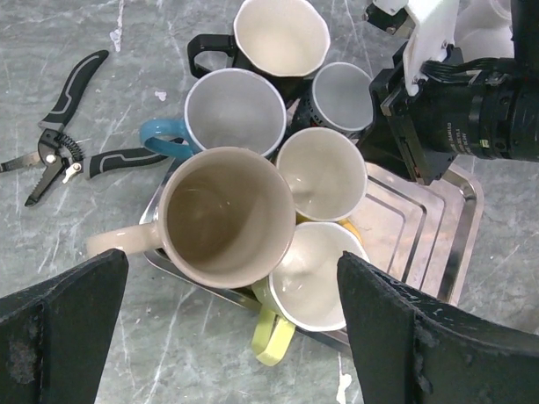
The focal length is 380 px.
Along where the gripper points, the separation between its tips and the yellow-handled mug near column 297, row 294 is 0.093 metres.
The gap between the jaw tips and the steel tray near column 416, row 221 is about 0.357 metres.
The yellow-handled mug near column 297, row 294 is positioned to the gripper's right.
